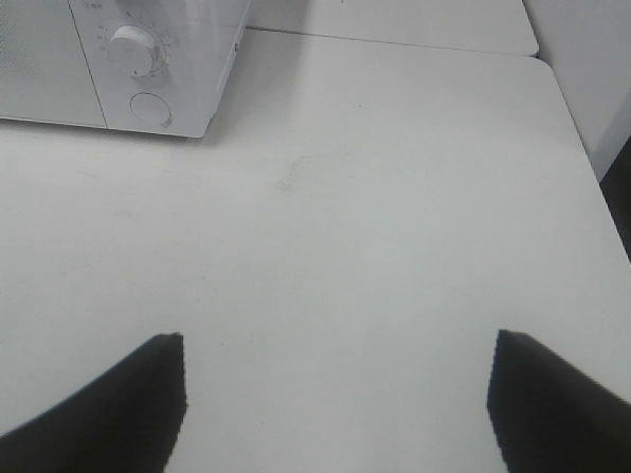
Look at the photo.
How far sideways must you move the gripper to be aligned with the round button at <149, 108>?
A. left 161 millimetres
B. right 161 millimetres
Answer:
A. left 161 millimetres
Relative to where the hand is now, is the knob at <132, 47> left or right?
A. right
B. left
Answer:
B. left
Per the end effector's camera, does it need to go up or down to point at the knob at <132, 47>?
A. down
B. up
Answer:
B. up
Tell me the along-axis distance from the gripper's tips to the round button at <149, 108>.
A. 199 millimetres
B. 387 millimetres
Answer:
B. 387 millimetres
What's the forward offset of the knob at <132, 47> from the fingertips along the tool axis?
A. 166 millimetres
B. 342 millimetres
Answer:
B. 342 millimetres
